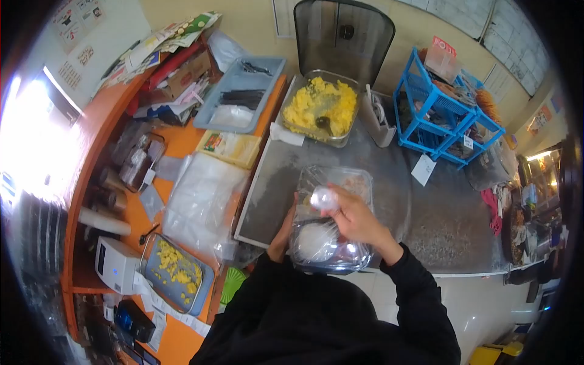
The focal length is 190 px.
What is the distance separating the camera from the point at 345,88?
746mm

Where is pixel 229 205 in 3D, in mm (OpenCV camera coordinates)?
(-197, 83, 612)

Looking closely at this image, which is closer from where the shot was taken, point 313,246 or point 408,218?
point 313,246

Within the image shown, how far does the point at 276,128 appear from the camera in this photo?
703mm

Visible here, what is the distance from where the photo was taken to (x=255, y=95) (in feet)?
2.465

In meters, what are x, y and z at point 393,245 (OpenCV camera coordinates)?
(0.188, 0.115, 0.285)

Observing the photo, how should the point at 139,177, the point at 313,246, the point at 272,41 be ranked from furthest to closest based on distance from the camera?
the point at 272,41
the point at 139,177
the point at 313,246

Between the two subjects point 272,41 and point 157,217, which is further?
point 272,41

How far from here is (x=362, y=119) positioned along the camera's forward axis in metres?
0.696

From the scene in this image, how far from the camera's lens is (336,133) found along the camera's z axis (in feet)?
2.135

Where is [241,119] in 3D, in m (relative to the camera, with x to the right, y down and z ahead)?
(-0.179, -0.235, 0.681)

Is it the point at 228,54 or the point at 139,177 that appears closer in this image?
the point at 139,177

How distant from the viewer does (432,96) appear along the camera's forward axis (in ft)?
1.289

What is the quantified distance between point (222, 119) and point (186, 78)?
0.900 feet

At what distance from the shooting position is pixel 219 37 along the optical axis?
28.48 inches

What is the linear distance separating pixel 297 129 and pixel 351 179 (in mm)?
349

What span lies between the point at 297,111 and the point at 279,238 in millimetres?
489

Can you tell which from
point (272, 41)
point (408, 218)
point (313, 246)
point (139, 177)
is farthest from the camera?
point (272, 41)

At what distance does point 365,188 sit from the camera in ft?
1.297

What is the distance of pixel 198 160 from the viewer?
2.124ft

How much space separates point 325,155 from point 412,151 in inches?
15.04

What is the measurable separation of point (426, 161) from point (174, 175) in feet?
3.431

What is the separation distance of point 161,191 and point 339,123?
0.777 m
